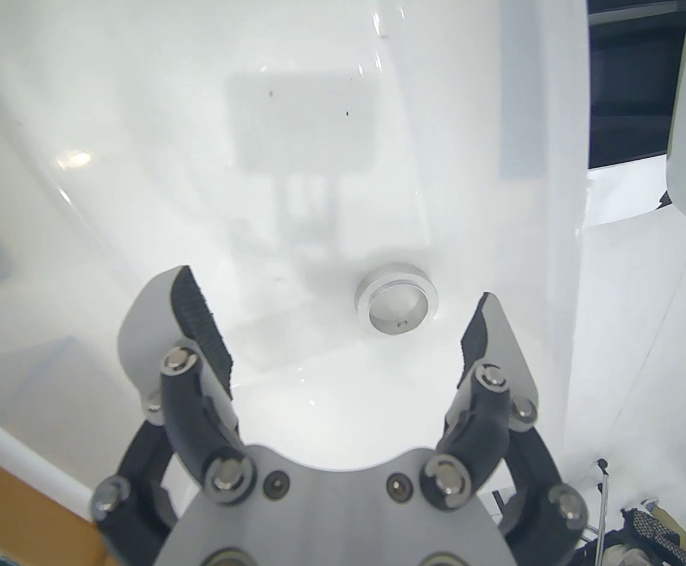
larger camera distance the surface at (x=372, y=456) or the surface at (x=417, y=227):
the surface at (x=372, y=456)
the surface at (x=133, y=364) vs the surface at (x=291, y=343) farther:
the surface at (x=291, y=343)
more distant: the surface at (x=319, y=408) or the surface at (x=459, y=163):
the surface at (x=319, y=408)
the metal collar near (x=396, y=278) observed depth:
164 mm
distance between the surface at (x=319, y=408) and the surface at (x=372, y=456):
90 mm
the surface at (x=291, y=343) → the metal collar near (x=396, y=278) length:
86 mm
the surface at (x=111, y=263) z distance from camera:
159 mm
